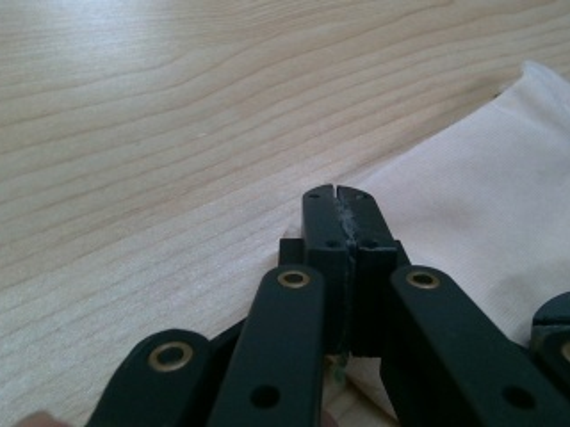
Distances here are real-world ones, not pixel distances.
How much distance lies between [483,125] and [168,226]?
0.389ft

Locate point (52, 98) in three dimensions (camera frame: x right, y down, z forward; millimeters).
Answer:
(-69, -34, 117)

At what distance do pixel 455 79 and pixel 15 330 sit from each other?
0.18 m

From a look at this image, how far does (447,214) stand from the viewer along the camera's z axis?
0.387ft

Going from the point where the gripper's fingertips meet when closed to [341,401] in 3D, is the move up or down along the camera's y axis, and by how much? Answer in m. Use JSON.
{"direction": "down", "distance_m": 0.034}

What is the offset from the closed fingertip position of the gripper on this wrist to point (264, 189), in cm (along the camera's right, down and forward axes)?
(-1.9, -1.5, 0.7)

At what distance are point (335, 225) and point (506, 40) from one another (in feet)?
0.60

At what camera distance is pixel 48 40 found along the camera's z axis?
0.13 meters

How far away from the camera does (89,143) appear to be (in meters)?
0.11

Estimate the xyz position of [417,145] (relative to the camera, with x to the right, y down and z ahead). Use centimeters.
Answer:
(4.6, -2.4, 13.2)

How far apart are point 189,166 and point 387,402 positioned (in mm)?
83

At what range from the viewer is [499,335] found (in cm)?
5.6

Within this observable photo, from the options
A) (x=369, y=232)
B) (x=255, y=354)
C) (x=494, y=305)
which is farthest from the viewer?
(x=494, y=305)

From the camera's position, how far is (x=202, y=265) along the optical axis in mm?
104

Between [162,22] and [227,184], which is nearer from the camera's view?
[227,184]

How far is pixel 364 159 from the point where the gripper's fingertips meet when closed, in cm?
3.8

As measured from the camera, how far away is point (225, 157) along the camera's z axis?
0.400ft

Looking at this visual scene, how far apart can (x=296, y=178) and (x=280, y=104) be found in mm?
32

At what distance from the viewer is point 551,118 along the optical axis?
0.15 m

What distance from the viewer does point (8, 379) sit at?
0.270 feet

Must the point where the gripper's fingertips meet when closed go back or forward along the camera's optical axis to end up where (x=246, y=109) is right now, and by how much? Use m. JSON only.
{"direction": "forward", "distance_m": 0.020}

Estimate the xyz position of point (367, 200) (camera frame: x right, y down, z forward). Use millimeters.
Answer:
(20, -3, 95)

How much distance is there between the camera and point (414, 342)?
6.2 cm

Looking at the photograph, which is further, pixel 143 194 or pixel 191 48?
pixel 191 48

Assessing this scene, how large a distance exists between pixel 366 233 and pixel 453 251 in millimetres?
44

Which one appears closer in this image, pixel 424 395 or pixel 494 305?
pixel 424 395

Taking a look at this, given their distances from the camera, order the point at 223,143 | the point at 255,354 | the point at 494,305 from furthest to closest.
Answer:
1. the point at 223,143
2. the point at 494,305
3. the point at 255,354
